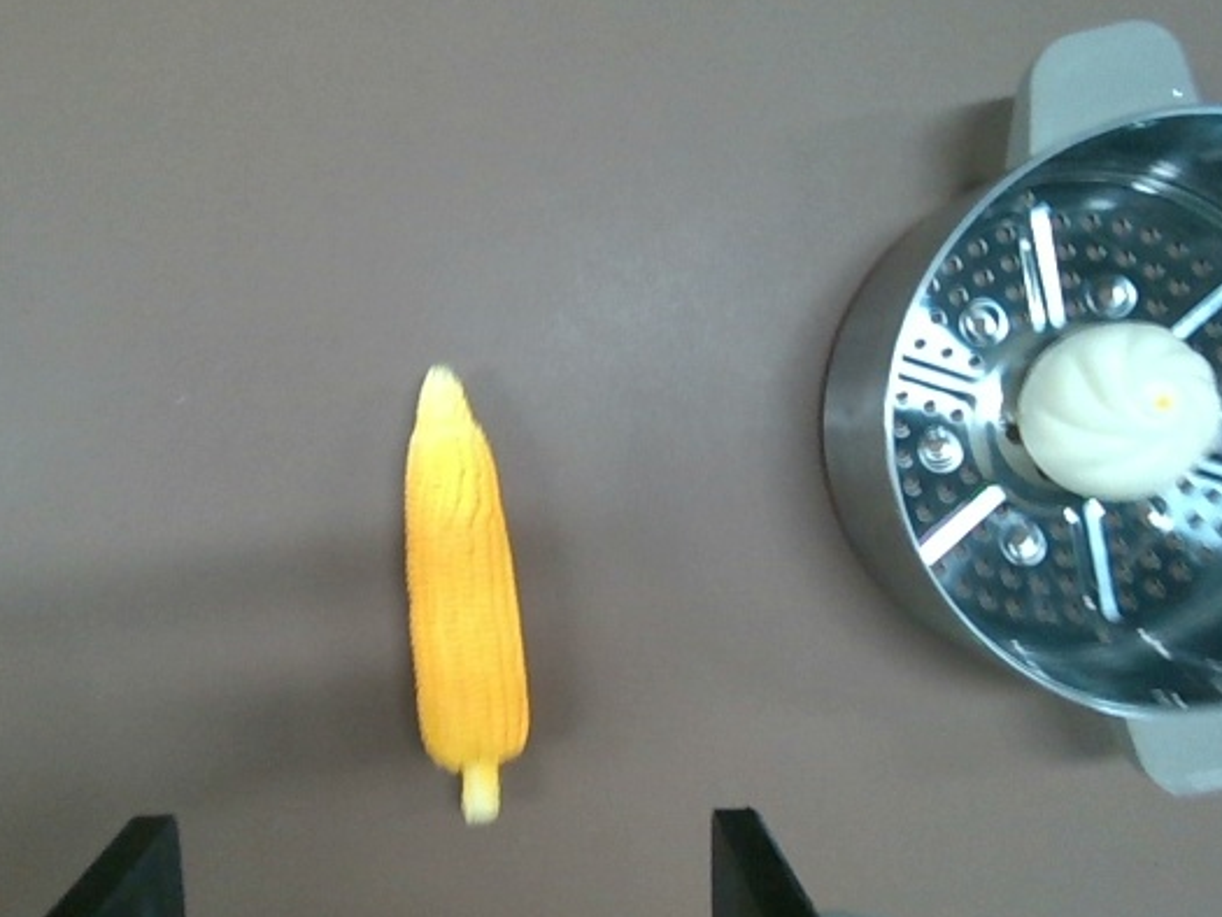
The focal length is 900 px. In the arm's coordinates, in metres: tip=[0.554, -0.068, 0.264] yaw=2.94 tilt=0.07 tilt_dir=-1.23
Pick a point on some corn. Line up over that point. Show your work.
Corn: pixel (459, 562)
Spot straight below the gripper: (497, 601)
Error right in the image ≈ -0.016 m
Error up in the image ≈ 0.018 m
Image right, in the arm's axes = (cos(yaw), sin(yaw)) = (cos(2.94), sin(2.94)) = (-0.980, 0.200)
Image up, in the arm's axes = (-sin(yaw), cos(yaw)) = (-0.200, -0.980)
Move = error right × image right + error up × image up = -0.016 × (-0.980, 0.200) + 0.018 × (-0.200, -0.980) = (0.012, -0.021) m
New position = tip + move = (0.554, -0.068) + (0.012, -0.021) = (0.566, -0.089) m
Length of the move = √(0.012² + (-0.021)²) = 0.024 m
Already lined up (within 0.02 m)? 0.024 ≥ 0.02, so no
